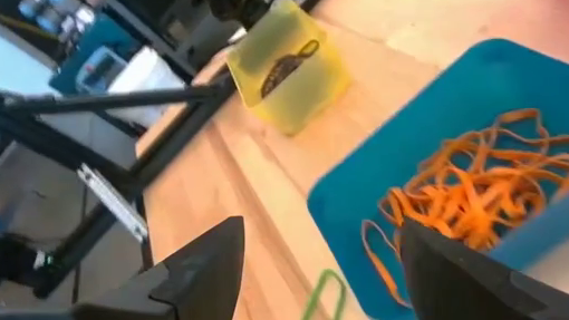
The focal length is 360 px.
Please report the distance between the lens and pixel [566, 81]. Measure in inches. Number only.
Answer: 8.6
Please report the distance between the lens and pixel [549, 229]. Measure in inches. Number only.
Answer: 7.6
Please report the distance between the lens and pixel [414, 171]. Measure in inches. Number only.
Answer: 12.1
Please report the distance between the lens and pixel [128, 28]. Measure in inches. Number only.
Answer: 96.6
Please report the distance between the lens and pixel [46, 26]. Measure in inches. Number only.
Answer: 90.6
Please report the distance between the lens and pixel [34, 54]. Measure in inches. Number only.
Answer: 160.0
